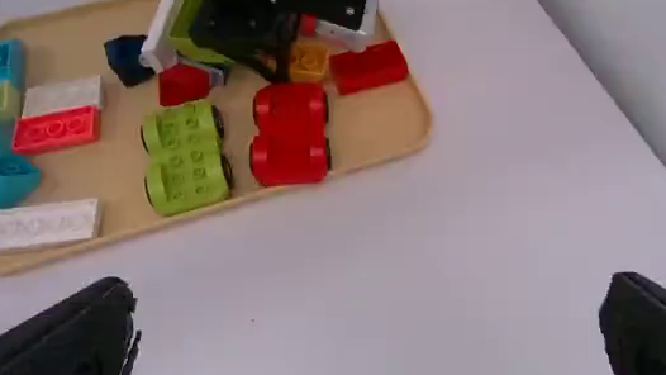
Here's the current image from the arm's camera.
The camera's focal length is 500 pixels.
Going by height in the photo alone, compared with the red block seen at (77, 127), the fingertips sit lower.
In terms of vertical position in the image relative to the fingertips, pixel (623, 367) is further down.
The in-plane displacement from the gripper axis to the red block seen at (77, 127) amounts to 24.4 centimeters left and 11.2 centimeters down.
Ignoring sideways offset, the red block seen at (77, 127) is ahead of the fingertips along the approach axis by 29.8 centimeters.
